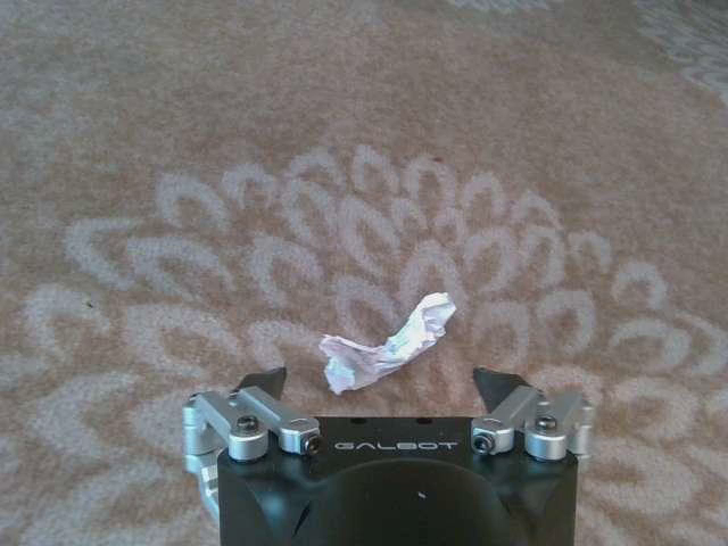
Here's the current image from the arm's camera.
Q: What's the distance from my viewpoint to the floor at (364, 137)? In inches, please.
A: The floor at (364, 137) sits about 14 inches away.
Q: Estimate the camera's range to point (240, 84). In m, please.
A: Depth: 0.36 metres.
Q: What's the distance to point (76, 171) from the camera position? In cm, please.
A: Maybe 27 centimetres.
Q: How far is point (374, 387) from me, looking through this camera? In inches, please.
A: Roughly 9 inches.
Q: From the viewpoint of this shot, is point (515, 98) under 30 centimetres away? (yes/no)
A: no
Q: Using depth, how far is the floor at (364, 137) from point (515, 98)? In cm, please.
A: I get 18 centimetres.
